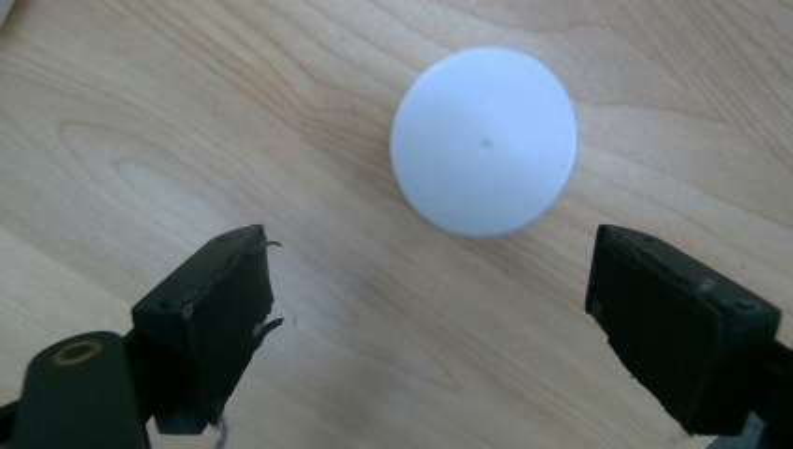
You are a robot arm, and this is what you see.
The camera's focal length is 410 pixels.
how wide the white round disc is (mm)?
39mm

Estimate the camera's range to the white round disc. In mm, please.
85mm

